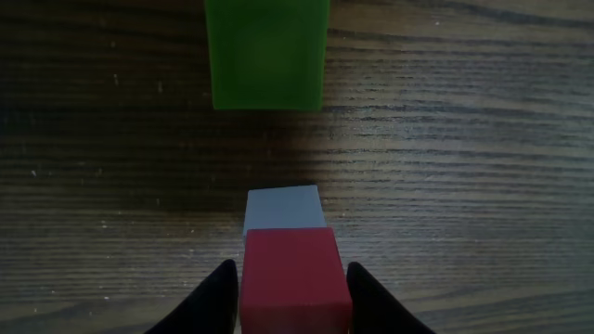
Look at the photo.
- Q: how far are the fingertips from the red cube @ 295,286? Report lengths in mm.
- I'd put it at 26 mm.
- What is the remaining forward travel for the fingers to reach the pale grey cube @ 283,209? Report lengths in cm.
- 1.5 cm in the pointing direction.
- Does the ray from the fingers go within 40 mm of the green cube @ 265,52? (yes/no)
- no
